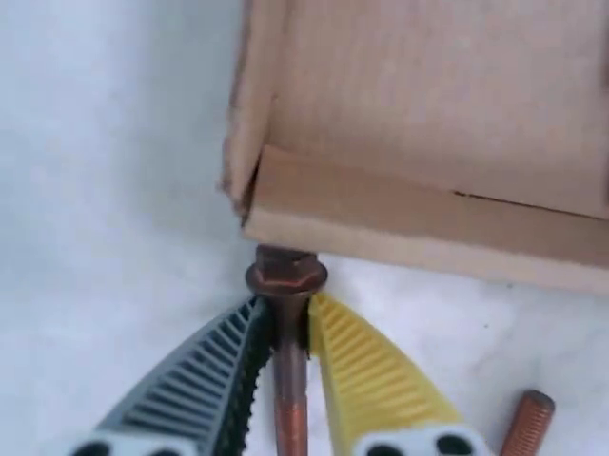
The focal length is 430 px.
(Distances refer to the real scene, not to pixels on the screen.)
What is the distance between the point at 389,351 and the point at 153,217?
6.9 cm

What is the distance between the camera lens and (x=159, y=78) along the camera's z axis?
4.06 inches

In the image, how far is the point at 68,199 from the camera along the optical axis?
0.368 feet

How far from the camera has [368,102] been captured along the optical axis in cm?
10.7

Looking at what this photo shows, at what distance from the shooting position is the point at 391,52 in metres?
0.10

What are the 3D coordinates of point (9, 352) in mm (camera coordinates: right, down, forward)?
(-87, 36, 126)

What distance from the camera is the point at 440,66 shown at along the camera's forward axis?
0.10 meters

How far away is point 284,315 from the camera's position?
111 mm

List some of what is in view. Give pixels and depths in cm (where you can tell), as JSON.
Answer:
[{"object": "copper bolt", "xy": [287, 380], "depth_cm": 11.7}, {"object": "held bolt", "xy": [285, 275], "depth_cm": 10.8}, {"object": "cardboard box", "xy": [399, 218]}]

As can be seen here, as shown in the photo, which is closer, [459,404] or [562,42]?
[562,42]

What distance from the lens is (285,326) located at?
112mm

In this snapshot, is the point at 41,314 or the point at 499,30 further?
the point at 41,314

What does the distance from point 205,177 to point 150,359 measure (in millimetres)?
58

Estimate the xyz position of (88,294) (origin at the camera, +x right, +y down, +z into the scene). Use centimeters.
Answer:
(-6.1, 1.8, 12.0)

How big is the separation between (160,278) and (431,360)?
81 millimetres

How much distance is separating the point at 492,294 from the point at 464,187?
0.104 feet

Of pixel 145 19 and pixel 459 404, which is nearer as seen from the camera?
pixel 145 19

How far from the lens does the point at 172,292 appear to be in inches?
4.72
